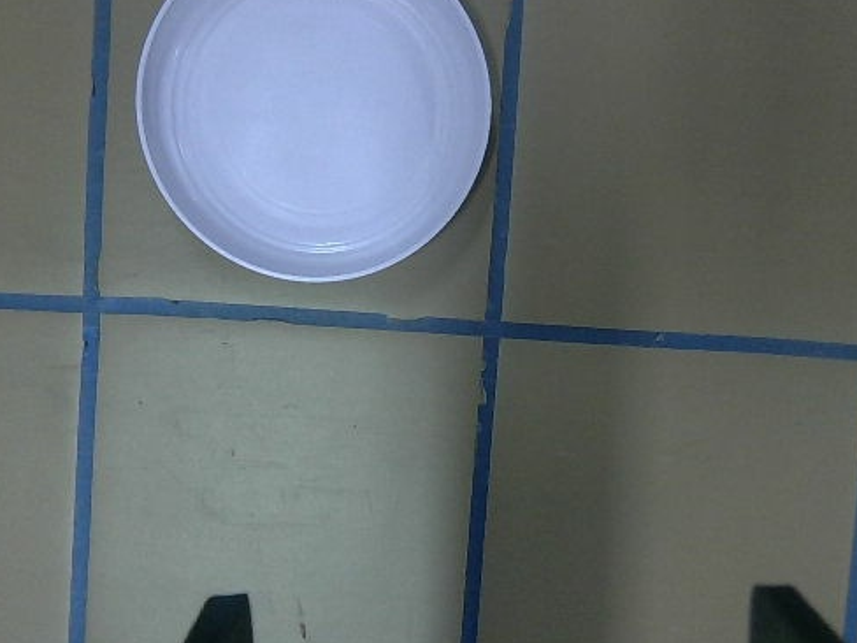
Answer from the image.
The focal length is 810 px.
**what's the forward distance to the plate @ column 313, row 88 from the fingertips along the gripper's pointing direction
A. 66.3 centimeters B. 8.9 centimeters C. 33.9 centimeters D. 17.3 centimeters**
C

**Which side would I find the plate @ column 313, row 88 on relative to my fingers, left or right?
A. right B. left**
B

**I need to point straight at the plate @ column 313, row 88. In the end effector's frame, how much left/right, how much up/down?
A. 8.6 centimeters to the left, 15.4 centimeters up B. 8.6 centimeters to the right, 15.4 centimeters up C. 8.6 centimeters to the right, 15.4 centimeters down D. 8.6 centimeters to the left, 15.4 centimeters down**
A

